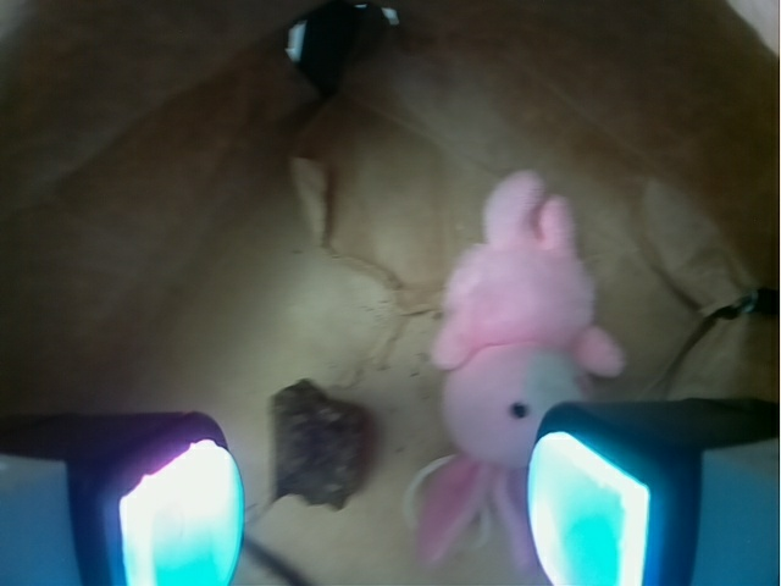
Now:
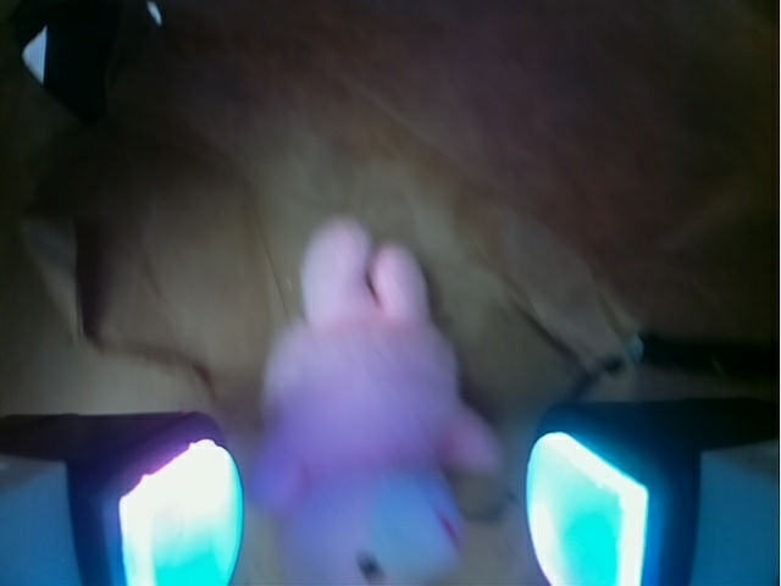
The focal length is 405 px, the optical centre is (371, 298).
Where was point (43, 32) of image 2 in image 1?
[303, 25]
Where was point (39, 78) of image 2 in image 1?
[296, 61]
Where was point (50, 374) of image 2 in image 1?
[283, 277]
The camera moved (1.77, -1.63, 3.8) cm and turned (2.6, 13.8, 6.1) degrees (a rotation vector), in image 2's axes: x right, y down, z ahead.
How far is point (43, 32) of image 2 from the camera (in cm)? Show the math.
In image 1: (303, 25)
Lens distortion: too large to triangulate
Depth ≈ 9.2 cm
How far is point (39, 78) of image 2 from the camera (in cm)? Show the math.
In image 1: (296, 61)
Lens distortion: too large to triangulate
Depth ≈ 9.8 cm
